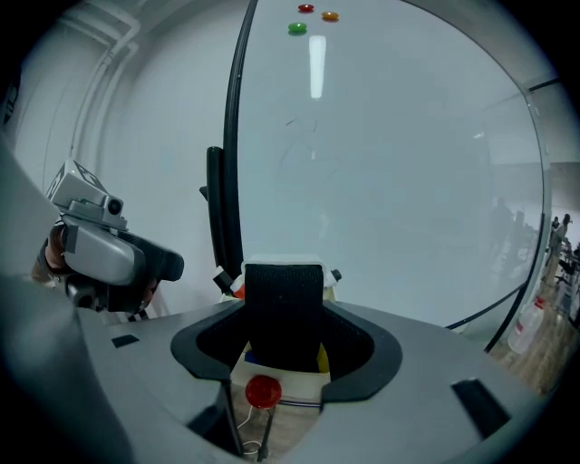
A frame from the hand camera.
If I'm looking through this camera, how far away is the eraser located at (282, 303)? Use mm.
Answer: I'd say 84mm.
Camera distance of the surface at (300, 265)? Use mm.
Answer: The surface at (300, 265) sits about 90mm away.
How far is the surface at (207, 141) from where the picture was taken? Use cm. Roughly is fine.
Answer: Looks like 16cm.
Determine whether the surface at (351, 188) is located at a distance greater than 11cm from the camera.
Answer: Yes.
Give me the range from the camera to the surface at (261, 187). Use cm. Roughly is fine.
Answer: 15cm, roughly.
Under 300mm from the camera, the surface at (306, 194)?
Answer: Yes.
